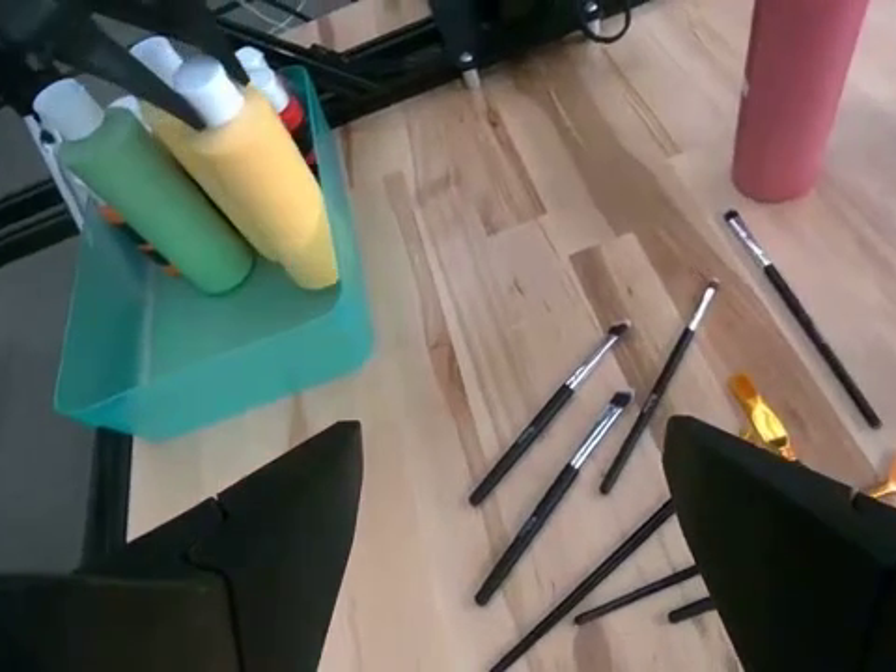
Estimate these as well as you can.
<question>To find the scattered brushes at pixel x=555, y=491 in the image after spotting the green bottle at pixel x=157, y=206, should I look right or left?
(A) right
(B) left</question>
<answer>A</answer>
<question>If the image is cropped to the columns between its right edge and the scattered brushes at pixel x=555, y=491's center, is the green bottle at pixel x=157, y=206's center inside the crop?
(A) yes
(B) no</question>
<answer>B</answer>
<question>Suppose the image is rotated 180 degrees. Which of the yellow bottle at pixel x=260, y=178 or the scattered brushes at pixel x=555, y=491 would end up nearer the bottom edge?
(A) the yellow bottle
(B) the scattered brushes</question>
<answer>A</answer>
